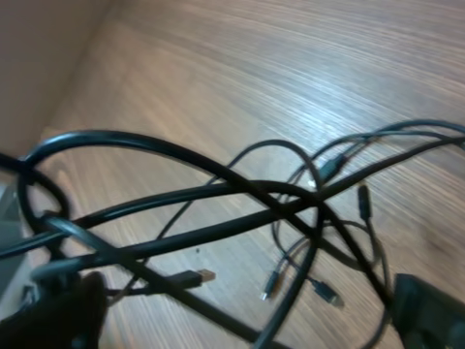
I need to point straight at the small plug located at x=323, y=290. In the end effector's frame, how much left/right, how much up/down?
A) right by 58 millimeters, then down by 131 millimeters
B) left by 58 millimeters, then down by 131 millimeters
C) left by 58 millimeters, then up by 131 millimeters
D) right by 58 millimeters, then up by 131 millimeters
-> A
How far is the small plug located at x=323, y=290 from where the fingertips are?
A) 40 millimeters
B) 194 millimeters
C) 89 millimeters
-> B
